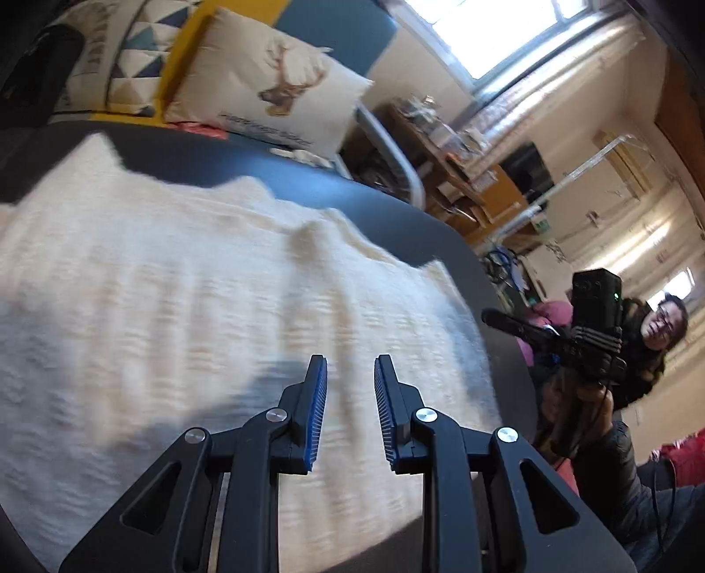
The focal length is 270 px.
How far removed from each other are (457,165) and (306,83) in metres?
0.851

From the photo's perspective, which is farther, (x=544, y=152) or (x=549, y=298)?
(x=549, y=298)

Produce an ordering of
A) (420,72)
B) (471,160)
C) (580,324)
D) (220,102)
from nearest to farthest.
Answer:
(580,324), (220,102), (420,72), (471,160)

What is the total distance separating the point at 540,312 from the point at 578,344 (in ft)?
5.961

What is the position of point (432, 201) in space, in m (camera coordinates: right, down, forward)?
(0.379, -0.418, 1.161)

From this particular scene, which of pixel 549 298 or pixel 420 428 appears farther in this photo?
pixel 549 298

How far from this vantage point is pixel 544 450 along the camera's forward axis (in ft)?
0.663

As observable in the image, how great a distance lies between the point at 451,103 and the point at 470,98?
0.145 m

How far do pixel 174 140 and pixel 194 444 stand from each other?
0.876ft

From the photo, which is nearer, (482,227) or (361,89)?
(361,89)

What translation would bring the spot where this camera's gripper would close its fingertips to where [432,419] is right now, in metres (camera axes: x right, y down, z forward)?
(0.027, 0.005, -0.054)

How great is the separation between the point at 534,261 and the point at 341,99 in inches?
93.17

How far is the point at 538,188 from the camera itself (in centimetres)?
186.2

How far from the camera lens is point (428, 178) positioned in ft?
3.298

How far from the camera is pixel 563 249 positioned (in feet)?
6.603

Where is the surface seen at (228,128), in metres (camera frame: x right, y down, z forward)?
(-0.289, -0.393, 0.523)

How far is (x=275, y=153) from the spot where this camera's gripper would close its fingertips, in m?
0.657

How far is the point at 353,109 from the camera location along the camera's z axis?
2.162 ft

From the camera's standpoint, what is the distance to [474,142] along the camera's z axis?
111.9 centimetres

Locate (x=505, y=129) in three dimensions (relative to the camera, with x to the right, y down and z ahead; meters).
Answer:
(0.822, -0.861, 1.074)

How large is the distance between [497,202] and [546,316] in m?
0.882

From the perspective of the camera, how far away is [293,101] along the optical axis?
54.1 cm

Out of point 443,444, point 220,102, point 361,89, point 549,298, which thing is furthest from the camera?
point 549,298

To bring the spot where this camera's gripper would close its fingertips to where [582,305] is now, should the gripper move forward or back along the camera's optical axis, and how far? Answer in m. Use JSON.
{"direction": "forward", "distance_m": 0.073}

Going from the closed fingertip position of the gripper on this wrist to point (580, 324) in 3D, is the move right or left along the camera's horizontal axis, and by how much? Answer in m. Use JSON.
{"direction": "right", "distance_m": 0.232}

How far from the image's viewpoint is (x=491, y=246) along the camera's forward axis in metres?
1.487

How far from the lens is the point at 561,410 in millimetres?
191
